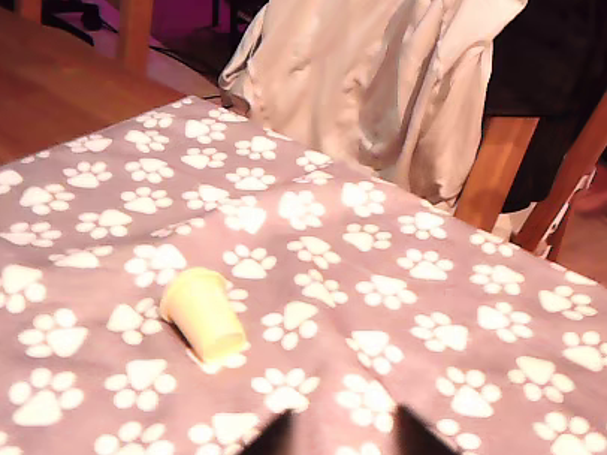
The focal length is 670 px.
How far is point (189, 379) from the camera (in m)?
0.327
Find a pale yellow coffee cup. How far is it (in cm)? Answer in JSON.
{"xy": [196, 303], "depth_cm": 33.4}
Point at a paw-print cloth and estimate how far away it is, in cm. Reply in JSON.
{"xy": [20, 398], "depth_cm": 30.8}
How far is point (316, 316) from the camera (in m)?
0.364
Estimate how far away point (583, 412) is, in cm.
33.8
